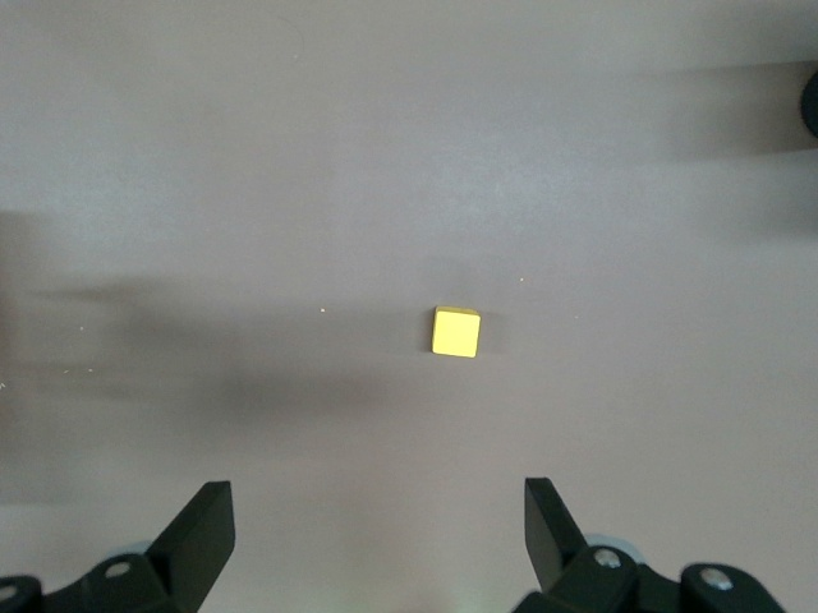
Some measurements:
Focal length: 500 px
Q: How much left-right adjustment before the fingers are lined up with the yellow block?
A: 63 mm right
Q: gripper pushed 800 mm where it points... still short of the yellow block? Return a boolean.
A: False
